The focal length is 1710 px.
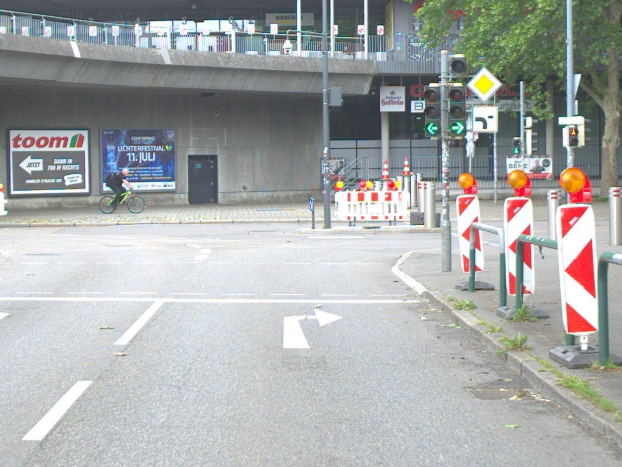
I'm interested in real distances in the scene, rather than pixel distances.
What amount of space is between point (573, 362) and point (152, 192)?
2333 inches

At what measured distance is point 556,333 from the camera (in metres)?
16.3

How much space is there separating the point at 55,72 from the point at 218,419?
53.6m

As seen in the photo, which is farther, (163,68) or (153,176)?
(153,176)

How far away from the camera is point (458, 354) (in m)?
15.7

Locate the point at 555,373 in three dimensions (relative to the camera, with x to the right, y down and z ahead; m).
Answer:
(1.90, 1.08, 13.31)

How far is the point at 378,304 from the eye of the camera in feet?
72.0

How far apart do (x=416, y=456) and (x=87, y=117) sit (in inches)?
2420

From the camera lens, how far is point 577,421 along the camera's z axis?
11.3 meters

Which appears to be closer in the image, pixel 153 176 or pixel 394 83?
pixel 153 176

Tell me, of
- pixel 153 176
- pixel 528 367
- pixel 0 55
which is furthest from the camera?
pixel 153 176

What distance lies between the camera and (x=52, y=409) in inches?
454

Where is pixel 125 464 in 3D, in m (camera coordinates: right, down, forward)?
(-1.03, 1.27, 9.43)

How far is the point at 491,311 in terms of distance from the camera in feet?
62.8

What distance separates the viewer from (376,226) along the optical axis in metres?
47.9

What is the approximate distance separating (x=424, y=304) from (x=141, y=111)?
5108cm

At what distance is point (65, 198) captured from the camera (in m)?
69.8

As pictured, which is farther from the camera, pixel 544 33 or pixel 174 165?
pixel 174 165

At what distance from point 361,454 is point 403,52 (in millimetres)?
64175

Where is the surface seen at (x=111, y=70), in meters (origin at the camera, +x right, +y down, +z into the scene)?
(-7.66, -6.24, 65.41)

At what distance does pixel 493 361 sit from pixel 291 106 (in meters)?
61.7

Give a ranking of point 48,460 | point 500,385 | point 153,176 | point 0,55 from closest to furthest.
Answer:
point 48,460 → point 500,385 → point 0,55 → point 153,176

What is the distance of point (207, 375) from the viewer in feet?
45.6
